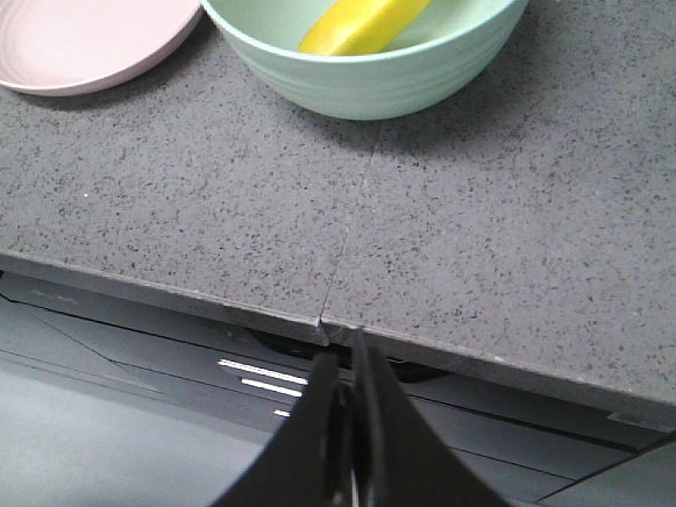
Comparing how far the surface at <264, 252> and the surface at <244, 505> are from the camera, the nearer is the surface at <244, 505>.
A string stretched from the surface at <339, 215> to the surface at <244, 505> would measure 28.1 cm.
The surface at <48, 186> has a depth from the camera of 38.2 cm.
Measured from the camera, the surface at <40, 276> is 37.8 cm away.
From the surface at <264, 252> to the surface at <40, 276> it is 15.7 cm.
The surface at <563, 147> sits 34.3 cm from the camera.
